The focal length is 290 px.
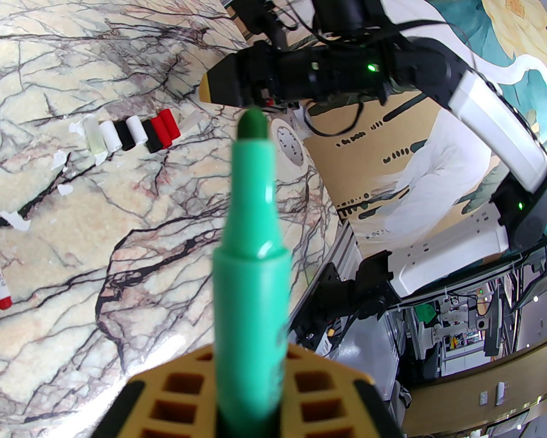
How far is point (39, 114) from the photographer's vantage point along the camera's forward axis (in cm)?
20.2

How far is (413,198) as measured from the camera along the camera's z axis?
628 millimetres

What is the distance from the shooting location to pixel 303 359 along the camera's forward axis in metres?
0.07

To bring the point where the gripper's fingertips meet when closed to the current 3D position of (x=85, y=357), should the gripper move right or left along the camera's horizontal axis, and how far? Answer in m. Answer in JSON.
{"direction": "left", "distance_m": 0.127}

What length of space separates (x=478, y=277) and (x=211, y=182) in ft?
2.37

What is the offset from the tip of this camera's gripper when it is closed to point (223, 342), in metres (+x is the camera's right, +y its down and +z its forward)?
(0.000, -0.021, -0.043)

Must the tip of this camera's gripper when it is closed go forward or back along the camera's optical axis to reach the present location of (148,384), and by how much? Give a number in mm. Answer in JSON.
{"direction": "back", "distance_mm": 33}

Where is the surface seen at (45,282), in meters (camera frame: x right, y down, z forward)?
(-0.160, 0.056, 0.174)

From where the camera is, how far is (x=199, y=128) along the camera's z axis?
0.38 m

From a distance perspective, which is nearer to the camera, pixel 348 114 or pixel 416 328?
pixel 348 114

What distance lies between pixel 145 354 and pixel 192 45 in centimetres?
48.0

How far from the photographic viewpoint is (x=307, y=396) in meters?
0.06

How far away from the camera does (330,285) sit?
1.515 ft

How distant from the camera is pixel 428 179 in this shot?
0.59 meters

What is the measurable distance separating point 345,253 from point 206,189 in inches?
16.75

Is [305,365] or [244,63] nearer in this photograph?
[305,365]

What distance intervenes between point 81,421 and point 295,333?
326 millimetres

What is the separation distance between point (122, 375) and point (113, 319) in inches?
2.04

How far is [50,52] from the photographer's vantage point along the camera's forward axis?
22.0 centimetres

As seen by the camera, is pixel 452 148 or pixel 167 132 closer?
pixel 167 132

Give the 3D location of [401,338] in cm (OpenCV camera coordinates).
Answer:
(58.7, 49.3, 88.7)

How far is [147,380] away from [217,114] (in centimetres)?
41.5

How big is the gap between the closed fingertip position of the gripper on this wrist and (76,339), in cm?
16.8

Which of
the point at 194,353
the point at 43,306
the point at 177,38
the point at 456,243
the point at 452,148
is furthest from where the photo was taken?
the point at 452,148

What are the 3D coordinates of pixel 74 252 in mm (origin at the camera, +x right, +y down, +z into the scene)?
(-147, 35, 203)

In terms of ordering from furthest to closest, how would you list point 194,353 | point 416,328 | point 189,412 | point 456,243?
point 416,328 → point 456,243 → point 194,353 → point 189,412

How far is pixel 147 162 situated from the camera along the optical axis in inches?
11.65
